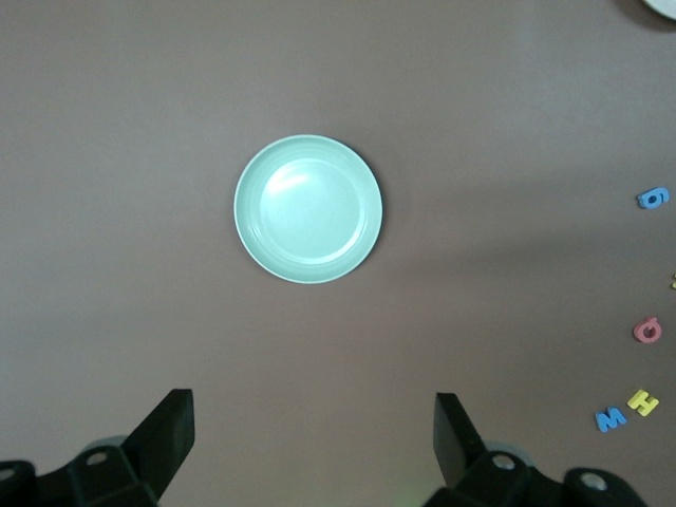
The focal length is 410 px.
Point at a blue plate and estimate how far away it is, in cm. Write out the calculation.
Position in the image: (308, 203)
Endpoints: (308, 135), (308, 283)
Size in pixels = 283 − 135 = 148 px
True size ≈ 19.9 cm
Depth = focal length × true size / size in pixels = 410 × 19.9 / 148 = 55.1 cm
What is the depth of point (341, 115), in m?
0.545
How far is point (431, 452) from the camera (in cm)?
64.7
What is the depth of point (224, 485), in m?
0.677
